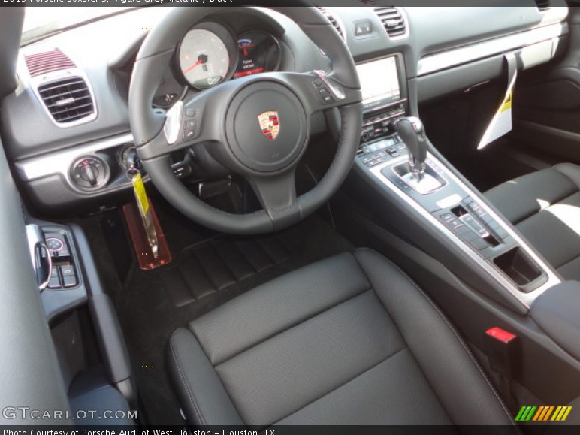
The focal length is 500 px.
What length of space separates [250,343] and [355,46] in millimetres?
1012

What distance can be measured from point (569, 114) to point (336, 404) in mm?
1903

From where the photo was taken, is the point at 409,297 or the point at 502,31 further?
the point at 502,31

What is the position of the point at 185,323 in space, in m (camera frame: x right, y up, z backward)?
(-0.35, -0.36, -1.69)

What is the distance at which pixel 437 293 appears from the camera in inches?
56.7

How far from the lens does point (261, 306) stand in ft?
4.49

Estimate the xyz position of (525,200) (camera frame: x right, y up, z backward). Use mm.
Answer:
(824, 61, -1755)

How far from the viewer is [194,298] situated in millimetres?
1762

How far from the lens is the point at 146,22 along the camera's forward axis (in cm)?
142

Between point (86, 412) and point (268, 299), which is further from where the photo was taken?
point (268, 299)

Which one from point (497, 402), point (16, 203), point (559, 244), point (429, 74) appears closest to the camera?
point (16, 203)

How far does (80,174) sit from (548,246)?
4.61ft

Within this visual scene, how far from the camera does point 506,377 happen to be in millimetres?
1248

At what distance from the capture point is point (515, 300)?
125 centimetres

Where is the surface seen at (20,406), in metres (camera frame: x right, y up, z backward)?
(-0.24, -0.17, -0.45)

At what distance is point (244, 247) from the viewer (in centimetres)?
195

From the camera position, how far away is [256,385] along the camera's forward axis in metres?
1.24

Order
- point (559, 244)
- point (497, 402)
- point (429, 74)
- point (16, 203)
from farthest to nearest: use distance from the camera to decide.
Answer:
point (429, 74), point (559, 244), point (497, 402), point (16, 203)

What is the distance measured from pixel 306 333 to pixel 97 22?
3.60 ft

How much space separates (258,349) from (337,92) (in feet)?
2.29

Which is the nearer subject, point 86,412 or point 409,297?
point 86,412

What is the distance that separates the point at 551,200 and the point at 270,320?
1104 millimetres

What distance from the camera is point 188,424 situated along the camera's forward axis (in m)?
1.22
